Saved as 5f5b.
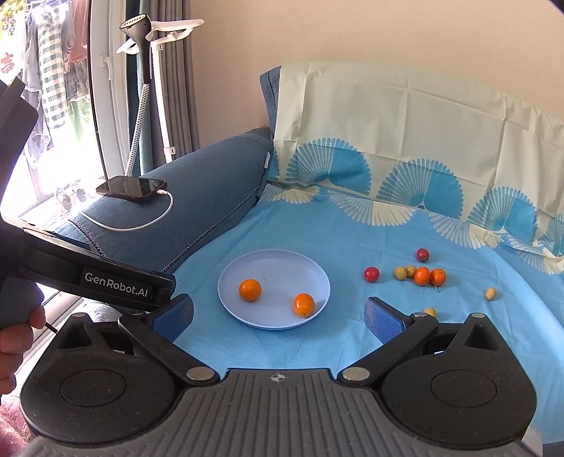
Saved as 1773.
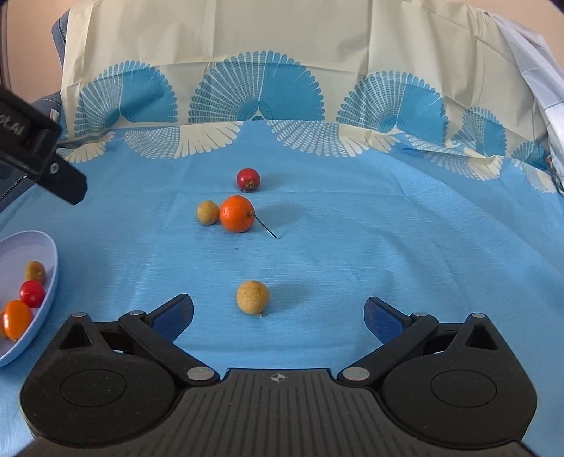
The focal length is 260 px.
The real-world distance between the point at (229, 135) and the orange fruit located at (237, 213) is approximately 25 cm.
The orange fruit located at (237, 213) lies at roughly 26 cm from the camera.
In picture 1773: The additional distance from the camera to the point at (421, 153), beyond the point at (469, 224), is 17 cm.
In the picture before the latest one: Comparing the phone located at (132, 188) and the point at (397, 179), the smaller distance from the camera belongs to the phone located at (132, 188).
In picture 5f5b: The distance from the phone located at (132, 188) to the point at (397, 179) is 67 cm.
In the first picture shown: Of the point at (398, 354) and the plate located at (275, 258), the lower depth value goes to the point at (398, 354).
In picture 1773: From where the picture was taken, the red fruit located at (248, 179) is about 32 cm away.
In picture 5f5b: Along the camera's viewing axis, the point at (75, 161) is 172 cm out.
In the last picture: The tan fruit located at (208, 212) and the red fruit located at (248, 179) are 7 cm apart.
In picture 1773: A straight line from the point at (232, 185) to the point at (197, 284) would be 16 cm long.
